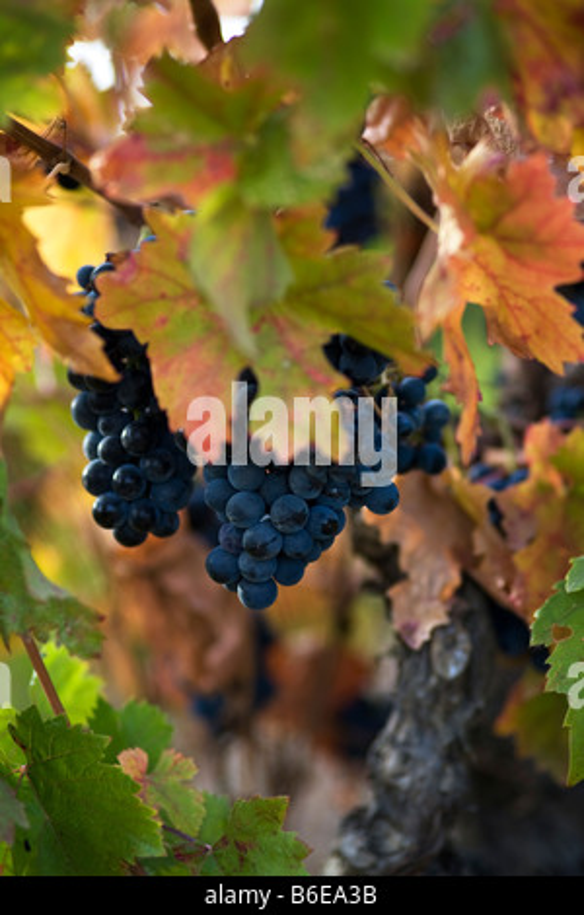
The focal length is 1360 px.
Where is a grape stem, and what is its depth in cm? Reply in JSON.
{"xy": [394, 183], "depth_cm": 60.2}
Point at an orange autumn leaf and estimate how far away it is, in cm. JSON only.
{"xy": [425, 555], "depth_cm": 75.9}
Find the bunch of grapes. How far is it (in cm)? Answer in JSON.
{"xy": [129, 439], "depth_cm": 61.2}
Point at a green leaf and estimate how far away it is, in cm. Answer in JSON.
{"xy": [273, 324], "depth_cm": 52.7}
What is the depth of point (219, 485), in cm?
58.6
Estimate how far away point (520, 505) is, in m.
0.745
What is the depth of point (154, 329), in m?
0.546
